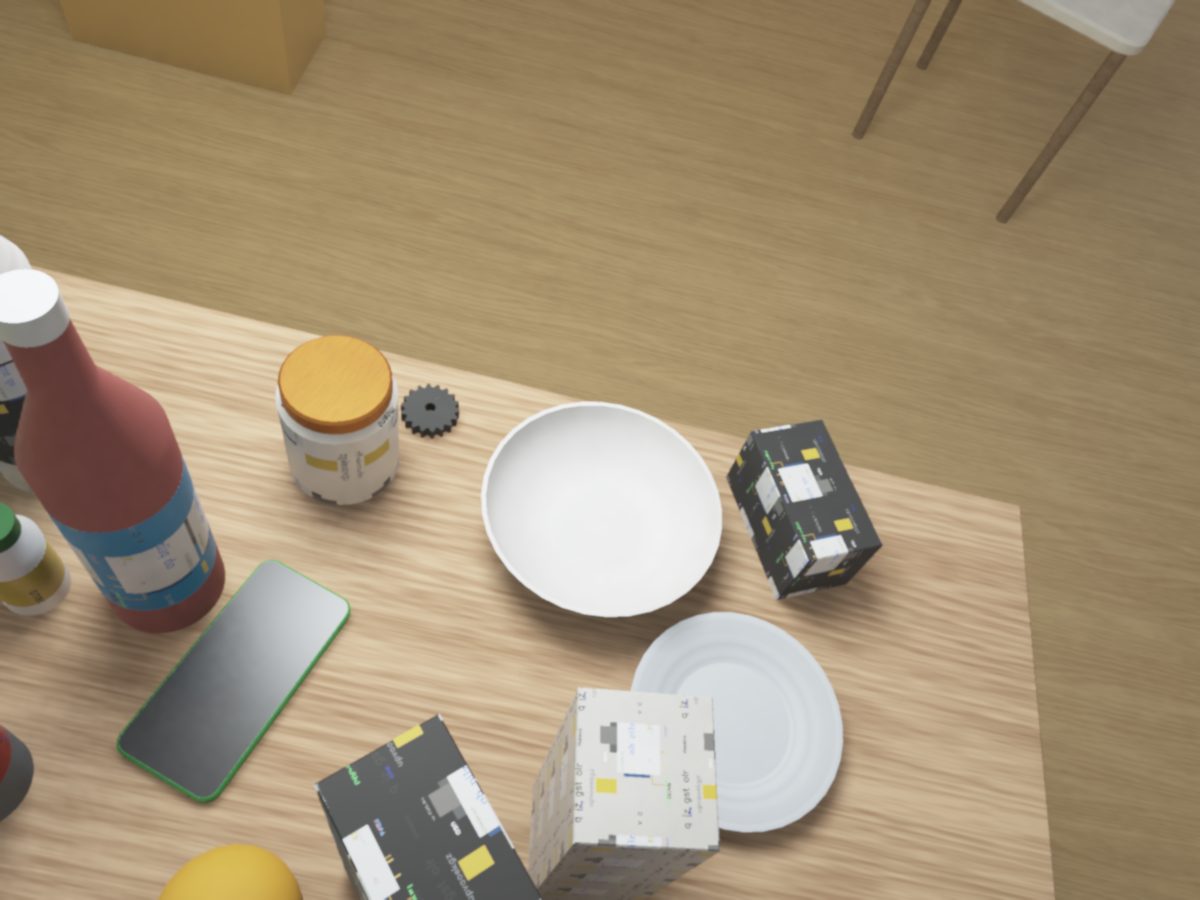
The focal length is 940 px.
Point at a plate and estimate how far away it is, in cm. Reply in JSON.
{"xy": [753, 714], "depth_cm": 67.5}
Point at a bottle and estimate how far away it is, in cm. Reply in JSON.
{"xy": [107, 468], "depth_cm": 48.0}
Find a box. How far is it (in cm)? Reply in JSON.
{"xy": [624, 796], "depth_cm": 43.4}
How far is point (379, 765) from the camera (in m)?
0.402
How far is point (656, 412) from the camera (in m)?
1.677
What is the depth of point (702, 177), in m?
2.033
